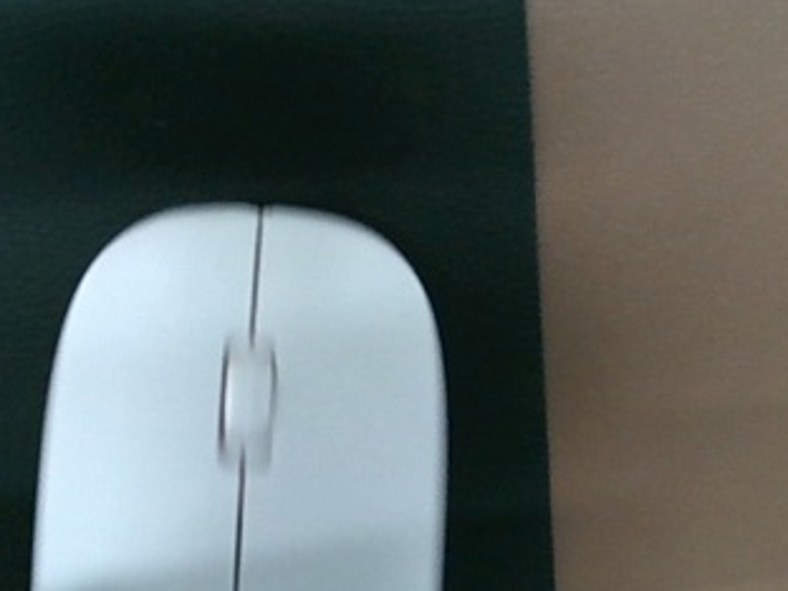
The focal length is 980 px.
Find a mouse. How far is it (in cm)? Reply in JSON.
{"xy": [238, 561], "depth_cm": 12.7}
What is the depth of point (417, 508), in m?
0.130
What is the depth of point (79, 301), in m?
0.133
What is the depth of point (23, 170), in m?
0.155
